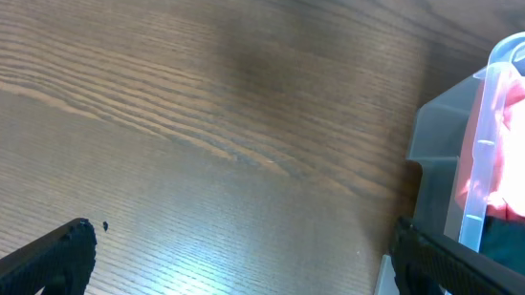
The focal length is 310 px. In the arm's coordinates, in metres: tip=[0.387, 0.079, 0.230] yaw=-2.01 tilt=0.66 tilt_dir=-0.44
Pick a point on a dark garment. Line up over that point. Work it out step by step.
Dark garment: pixel (511, 238)
Where the gripper would land: (233, 200)
Error right in the image ≈ 0.175 m
Error up in the image ≈ -0.016 m
Image right, in the arm's axes = (cos(yaw), sin(yaw)) = (cos(-2.01), sin(-2.01)) = (-0.425, -0.905)
Image up, in the arm's axes = (-sin(yaw), cos(yaw)) = (0.905, -0.425)
Move = error right * image right + error up * image up = 0.175 * (-0.425, -0.905) + (-0.016) * (0.905, -0.425) = (-0.089, -0.152) m
New position = tip + move = (0.387, 0.079) + (-0.089, -0.152) = (0.298, -0.073) m
Distance to move = sqrt((-0.089)^2 + (-0.152)^2) = 0.176 m
Lined up already (within 0.02 m)? 0.176 >= 0.02, so no
